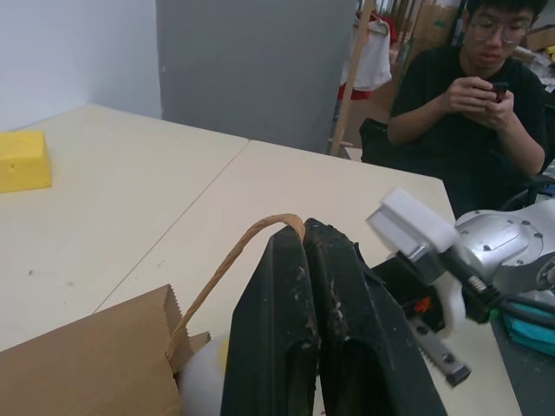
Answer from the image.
Give the pixel coordinates of the seated person. Answer in JSON. Answer: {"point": [472, 103]}
